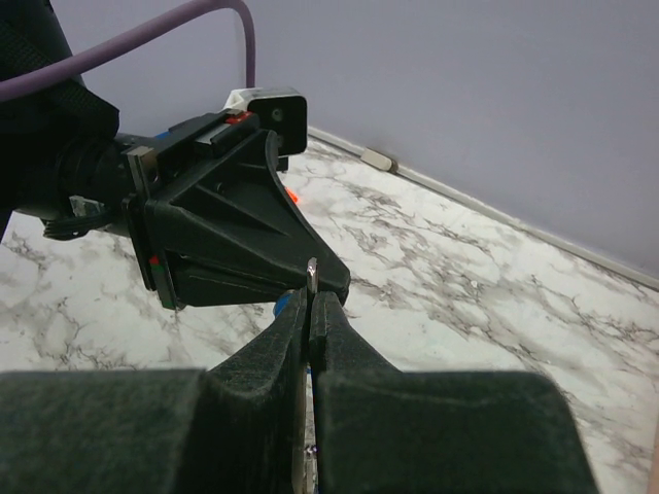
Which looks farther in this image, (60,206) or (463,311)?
(463,311)

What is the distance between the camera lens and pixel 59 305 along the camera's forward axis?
0.447 m

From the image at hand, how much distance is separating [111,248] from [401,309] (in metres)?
0.373

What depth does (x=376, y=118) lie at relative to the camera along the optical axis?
0.696 metres

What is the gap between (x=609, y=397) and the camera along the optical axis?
393mm

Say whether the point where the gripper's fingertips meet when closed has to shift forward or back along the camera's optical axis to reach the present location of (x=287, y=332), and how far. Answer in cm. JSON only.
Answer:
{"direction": "back", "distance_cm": 4.9}

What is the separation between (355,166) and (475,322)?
0.350 m

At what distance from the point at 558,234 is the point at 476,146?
0.175 metres

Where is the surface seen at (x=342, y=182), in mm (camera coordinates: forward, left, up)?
(658, -18, 107)

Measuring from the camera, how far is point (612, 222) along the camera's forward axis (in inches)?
21.05

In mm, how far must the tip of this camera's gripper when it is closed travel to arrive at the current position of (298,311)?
32

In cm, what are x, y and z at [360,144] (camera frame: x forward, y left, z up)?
(74.5, -5.4, 19.2)

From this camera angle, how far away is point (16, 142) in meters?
0.202

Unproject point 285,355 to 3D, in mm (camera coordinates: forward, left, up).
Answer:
(86, 10, -23)

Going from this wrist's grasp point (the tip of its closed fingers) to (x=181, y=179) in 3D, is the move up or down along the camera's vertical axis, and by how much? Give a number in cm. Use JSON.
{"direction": "up", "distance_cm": 4.9}

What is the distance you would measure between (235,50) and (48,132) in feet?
2.343

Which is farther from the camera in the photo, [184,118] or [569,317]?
[184,118]

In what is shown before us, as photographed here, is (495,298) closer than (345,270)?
No

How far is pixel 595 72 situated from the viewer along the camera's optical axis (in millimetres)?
463

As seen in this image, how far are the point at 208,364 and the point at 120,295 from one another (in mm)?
147

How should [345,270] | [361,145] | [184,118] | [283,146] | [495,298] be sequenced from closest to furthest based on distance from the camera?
[345,270] < [283,146] < [495,298] < [361,145] < [184,118]

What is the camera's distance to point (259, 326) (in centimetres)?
43.8

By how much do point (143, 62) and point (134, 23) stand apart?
0.060m

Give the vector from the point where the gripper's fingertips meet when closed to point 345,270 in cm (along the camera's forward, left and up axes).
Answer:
(1.7, -1.3, 1.0)

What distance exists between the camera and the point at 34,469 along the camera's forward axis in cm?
2.9

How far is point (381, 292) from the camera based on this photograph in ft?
1.584

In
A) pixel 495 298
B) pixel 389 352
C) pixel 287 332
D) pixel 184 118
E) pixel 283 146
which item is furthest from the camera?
pixel 184 118
